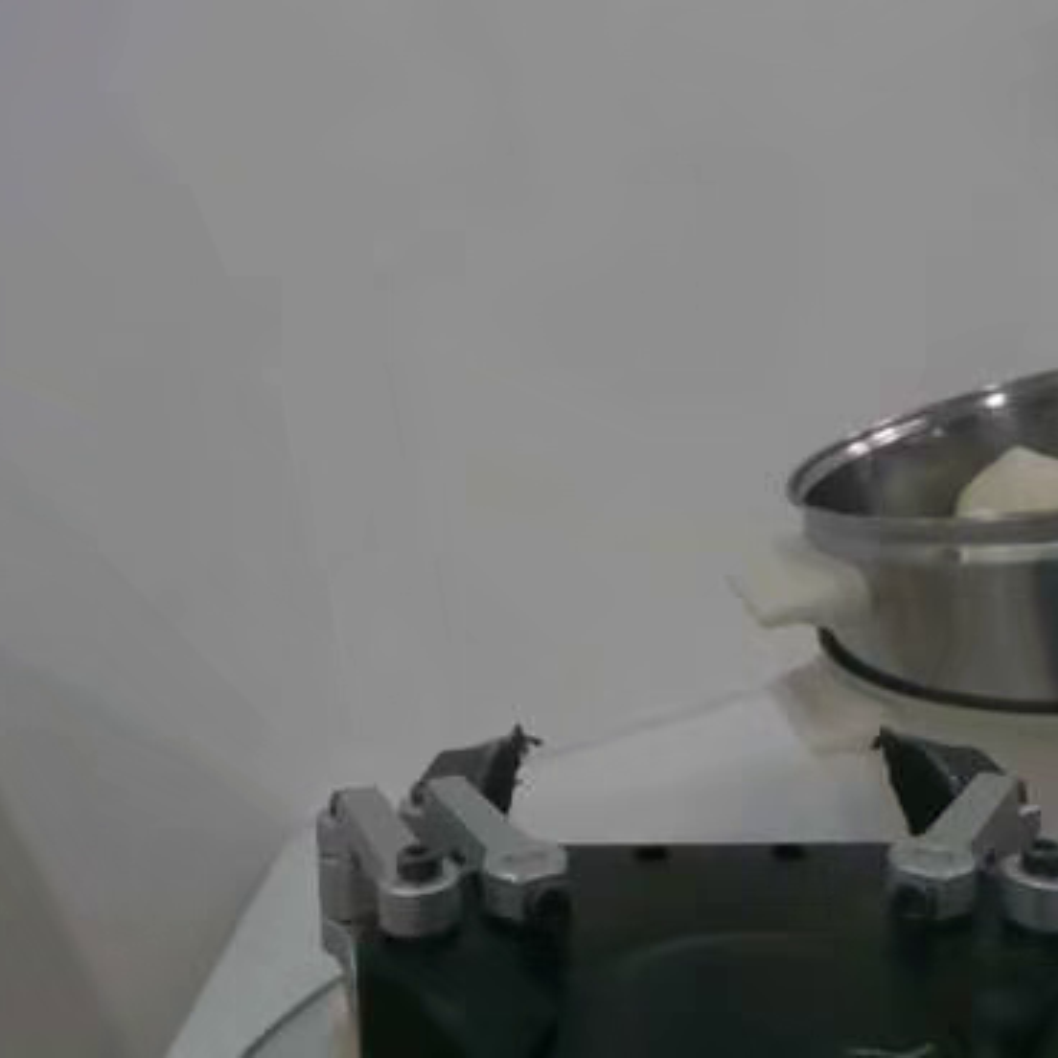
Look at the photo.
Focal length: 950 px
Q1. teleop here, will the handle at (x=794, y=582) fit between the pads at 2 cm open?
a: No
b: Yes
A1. a

